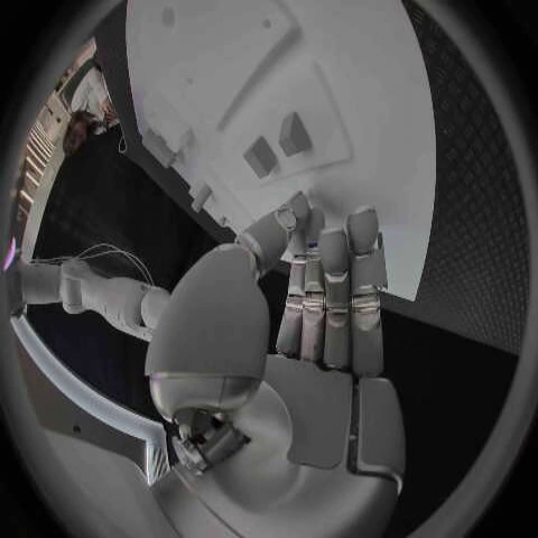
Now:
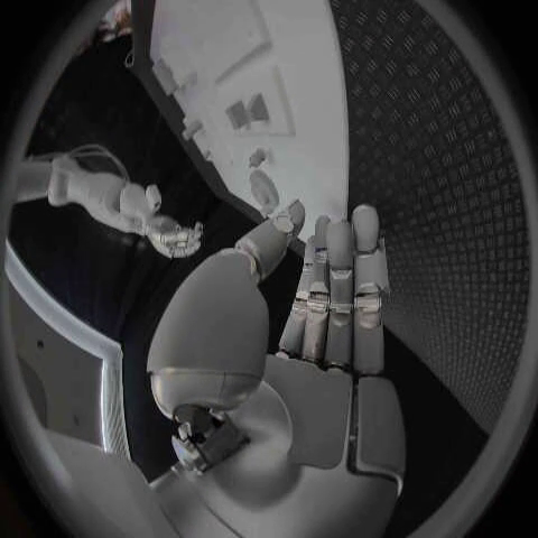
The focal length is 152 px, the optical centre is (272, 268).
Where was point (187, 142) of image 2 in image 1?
[198, 214]
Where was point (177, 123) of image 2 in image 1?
[184, 197]
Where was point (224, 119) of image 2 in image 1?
[241, 170]
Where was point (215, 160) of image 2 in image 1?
[233, 225]
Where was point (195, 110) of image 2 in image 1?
[199, 174]
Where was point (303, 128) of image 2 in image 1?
[366, 145]
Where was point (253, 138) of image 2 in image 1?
[288, 182]
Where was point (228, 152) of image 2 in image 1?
[248, 212]
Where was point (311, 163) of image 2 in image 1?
[378, 191]
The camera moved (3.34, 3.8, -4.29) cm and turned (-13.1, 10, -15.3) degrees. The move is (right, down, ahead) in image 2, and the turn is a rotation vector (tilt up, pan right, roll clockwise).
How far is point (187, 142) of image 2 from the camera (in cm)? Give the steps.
Same point in image 1: (198, 214)
Lens distortion: too large to triangulate
Estimated depth ≈ 47.9 cm
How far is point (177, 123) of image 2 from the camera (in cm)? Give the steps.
Same point in image 1: (184, 197)
Lens distortion: too large to triangulate
Estimated depth ≈ 41.9 cm
